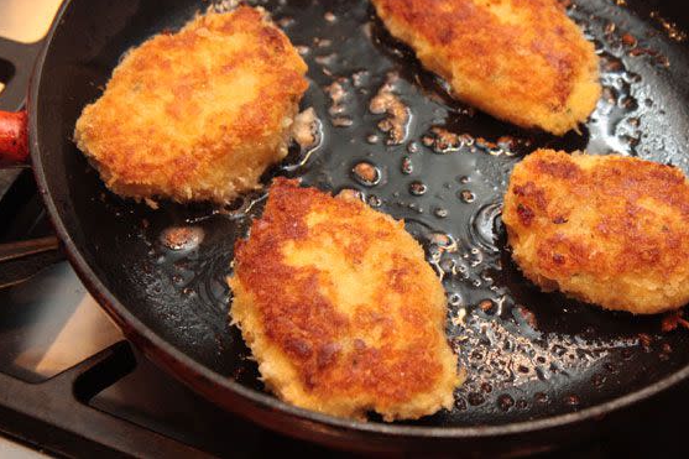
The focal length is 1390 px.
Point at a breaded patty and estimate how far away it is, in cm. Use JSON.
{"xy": [343, 308], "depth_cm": 44.4}
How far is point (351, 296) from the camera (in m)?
0.448
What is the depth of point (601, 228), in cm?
46.2
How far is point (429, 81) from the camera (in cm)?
52.4
